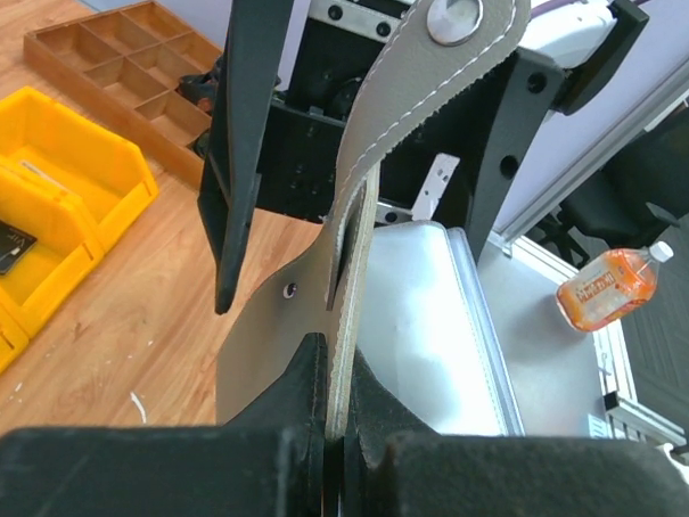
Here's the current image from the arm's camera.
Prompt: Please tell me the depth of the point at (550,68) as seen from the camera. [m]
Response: 0.187 m

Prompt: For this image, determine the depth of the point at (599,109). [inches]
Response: 31.5 in

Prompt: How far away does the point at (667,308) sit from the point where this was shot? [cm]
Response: 303.6 cm

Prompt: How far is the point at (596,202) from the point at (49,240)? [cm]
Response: 228.9 cm

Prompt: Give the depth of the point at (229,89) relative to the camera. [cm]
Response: 17.0 cm

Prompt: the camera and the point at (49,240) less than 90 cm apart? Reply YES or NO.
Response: YES

